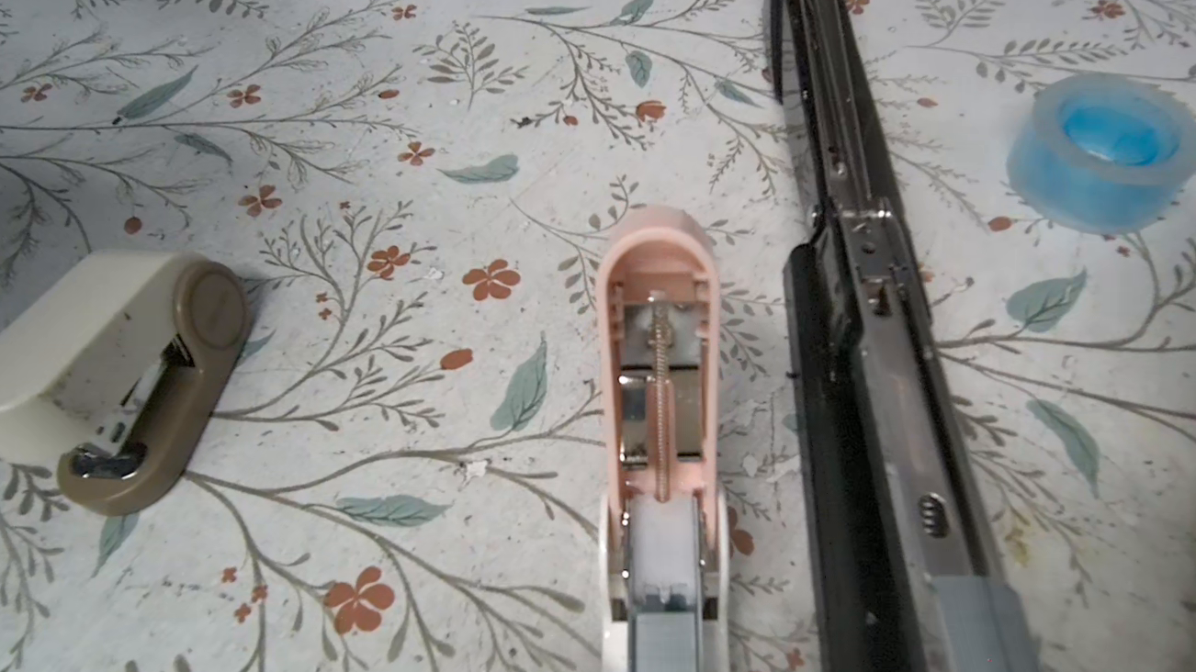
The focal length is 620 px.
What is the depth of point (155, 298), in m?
0.157
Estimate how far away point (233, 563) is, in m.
0.153
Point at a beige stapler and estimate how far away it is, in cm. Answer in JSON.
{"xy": [87, 394], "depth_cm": 14.1}
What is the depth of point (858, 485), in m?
0.145
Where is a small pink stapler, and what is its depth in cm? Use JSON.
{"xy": [663, 520], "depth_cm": 13.4}
